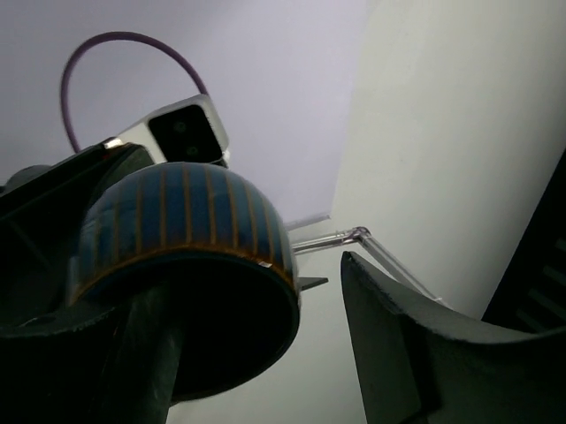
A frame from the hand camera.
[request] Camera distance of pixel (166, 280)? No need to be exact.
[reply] 4 inches
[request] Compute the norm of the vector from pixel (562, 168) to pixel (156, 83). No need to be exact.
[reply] 65 inches
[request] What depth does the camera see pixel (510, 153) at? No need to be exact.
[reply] 50 inches
